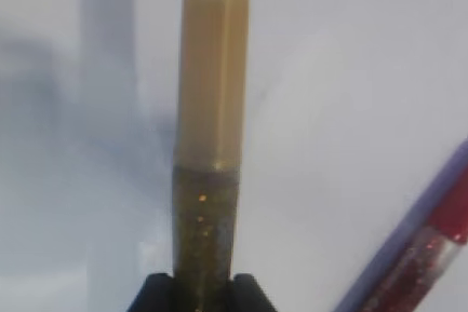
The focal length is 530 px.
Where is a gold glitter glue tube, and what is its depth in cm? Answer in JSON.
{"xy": [215, 19], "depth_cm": 9.6}
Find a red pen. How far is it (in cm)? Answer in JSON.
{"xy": [436, 243], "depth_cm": 16.5}
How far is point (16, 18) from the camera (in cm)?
13.0
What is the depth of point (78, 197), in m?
0.148
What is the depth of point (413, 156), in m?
0.164
